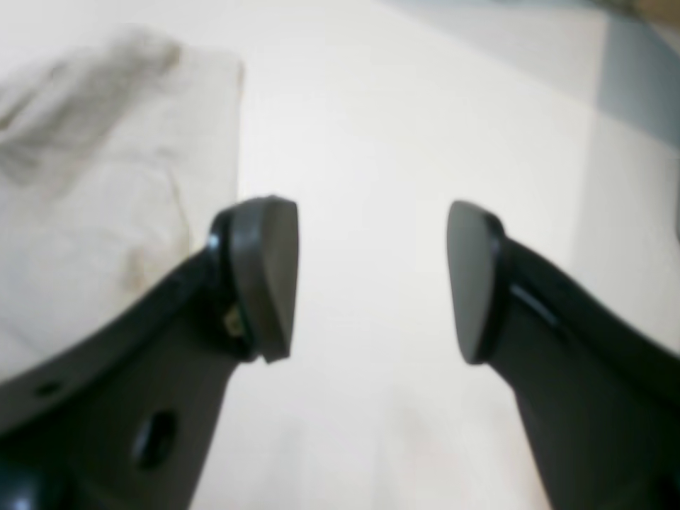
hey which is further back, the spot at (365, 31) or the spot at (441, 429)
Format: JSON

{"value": "spot at (365, 31)"}

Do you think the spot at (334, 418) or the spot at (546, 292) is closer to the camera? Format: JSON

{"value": "spot at (546, 292)"}

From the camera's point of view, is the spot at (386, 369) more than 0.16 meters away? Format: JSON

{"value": true}

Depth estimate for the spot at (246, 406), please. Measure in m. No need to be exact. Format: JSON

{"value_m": 0.24}

